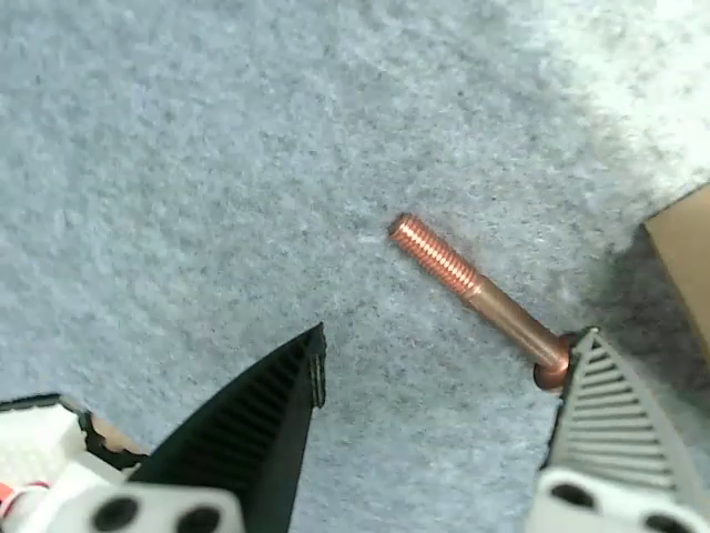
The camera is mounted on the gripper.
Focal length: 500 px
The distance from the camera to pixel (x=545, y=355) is 6.3 inches.
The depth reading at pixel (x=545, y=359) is 6.4 inches.
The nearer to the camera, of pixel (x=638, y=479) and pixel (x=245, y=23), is pixel (x=638, y=479).
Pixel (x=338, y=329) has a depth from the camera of 7.1 inches.
